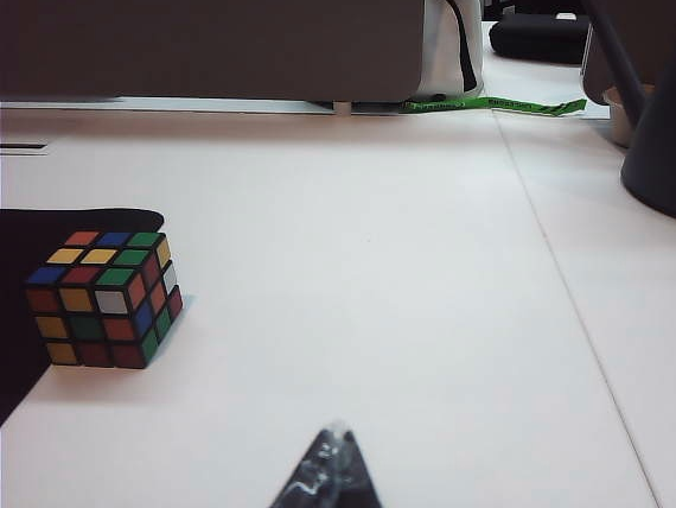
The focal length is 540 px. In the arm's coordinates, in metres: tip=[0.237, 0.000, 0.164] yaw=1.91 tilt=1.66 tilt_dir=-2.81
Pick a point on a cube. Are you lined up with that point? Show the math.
Cube: at (103, 297)
Spot straight below the gripper: below the image
Gap right in the image ~ -0.144 m
Gap up in the image ~ 0.167 m
Image right, in the arm's axes = (cos(yaw), sin(yaw)) = (cos(1.91), sin(1.91)) = (-0.333, 0.943)
Image up, in the arm's axes = (-sin(yaw), cos(yaw)) = (-0.943, -0.333)
Move = gap right * image right + gap up * image up = -0.144 * (-0.333, 0.943) + 0.167 * (-0.943, -0.333) = (-0.110, -0.191) m
Target = tip + move = (0.237, 0.000) + (-0.110, -0.191) = (0.127, -0.191) m
Distance to move = sqrt((-0.110)**2 + (-0.191)**2) = 0.220 m
Lined up (within 0.02 m)? 0.220 >= 0.02, so no
